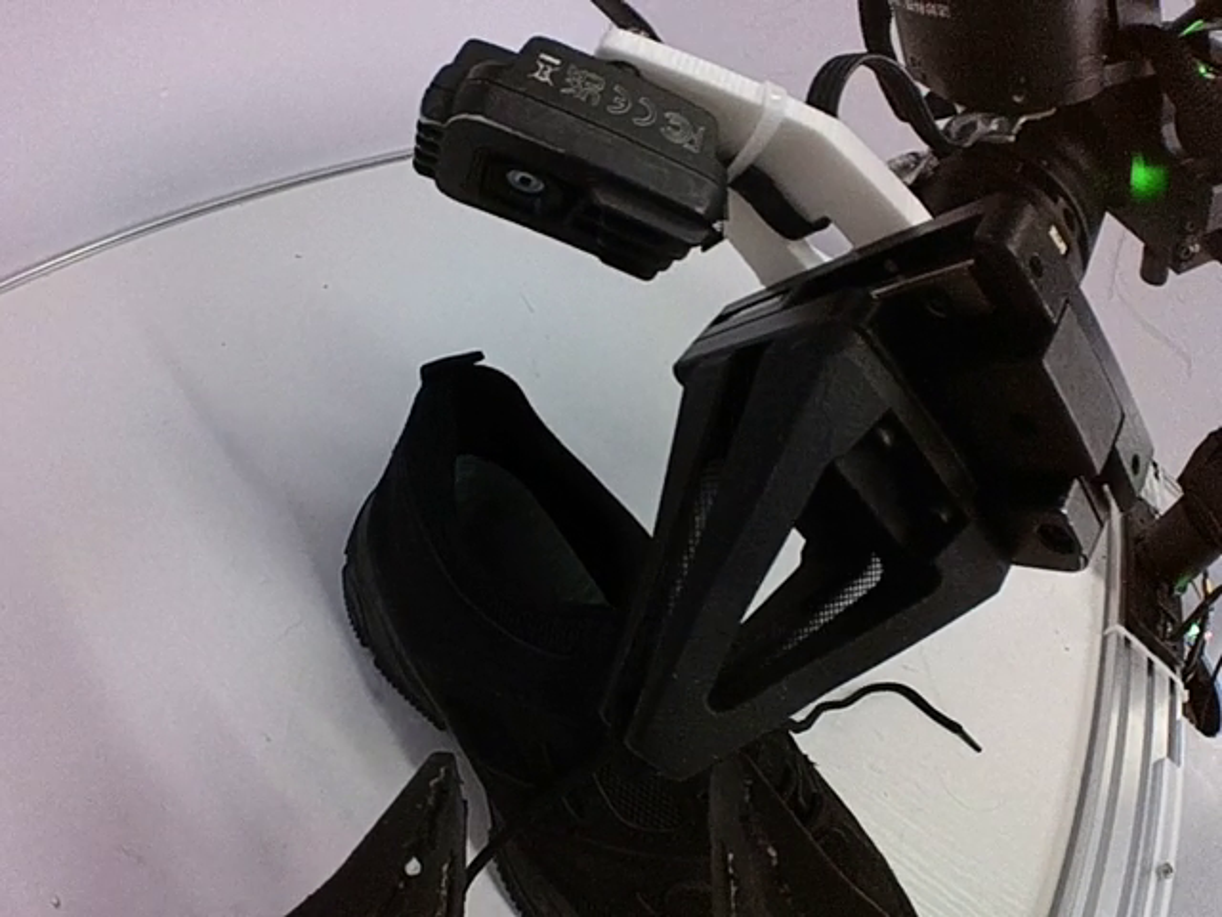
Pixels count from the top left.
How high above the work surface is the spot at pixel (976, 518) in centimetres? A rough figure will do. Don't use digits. Eighteen centimetres
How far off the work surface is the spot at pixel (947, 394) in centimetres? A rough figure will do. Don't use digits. Twenty centimetres
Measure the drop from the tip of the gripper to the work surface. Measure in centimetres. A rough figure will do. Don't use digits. Fifteen centimetres
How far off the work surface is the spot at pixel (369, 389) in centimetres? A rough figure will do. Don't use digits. Zero centimetres
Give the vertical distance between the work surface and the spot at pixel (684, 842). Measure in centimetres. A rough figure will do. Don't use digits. Seven centimetres
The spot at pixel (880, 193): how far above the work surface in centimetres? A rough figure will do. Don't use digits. Twenty-two centimetres
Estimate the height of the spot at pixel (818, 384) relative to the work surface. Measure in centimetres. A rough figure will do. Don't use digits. Twenty centimetres
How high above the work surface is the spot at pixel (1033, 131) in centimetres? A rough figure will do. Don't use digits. Twenty-four centimetres
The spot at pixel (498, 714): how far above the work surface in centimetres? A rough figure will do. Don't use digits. Six centimetres
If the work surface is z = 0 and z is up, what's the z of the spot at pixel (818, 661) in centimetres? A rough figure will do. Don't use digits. Sixteen centimetres
